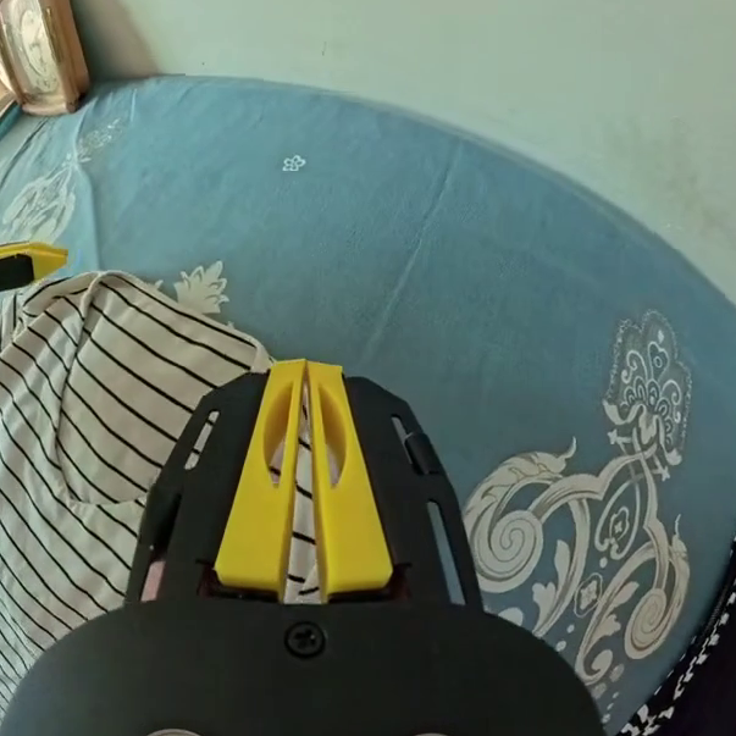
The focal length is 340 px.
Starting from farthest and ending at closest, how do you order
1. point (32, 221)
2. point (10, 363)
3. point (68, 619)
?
point (32, 221), point (10, 363), point (68, 619)

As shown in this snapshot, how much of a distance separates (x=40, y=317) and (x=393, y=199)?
405mm

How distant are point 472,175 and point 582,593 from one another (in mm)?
386

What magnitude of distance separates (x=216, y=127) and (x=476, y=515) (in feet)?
1.67

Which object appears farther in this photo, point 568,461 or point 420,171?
point 420,171

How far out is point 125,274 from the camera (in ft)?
0.92

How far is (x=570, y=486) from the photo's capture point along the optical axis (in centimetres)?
23.5

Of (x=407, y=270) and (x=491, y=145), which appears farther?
(x=491, y=145)

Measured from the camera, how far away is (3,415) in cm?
23.6

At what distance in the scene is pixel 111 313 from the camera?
27.1 cm

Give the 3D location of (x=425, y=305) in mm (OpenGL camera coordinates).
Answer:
(47, 50, -275)

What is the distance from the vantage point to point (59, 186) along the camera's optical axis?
0.35 metres

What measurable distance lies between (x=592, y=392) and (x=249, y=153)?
0.42m

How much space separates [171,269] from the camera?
0.943ft

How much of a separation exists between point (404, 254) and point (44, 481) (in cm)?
39.8

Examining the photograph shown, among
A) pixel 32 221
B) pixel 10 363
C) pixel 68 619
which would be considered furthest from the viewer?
pixel 32 221

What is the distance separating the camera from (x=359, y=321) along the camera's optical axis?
271 mm

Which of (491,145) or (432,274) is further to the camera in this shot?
(491,145)

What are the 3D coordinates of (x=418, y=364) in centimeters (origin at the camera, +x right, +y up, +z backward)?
(3.8, 0.3, -26.1)

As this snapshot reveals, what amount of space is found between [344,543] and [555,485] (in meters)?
0.23

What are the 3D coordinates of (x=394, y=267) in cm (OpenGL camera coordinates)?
(2.4, 8.4, -28.5)

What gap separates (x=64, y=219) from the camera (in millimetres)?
322

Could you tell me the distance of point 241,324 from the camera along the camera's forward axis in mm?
270
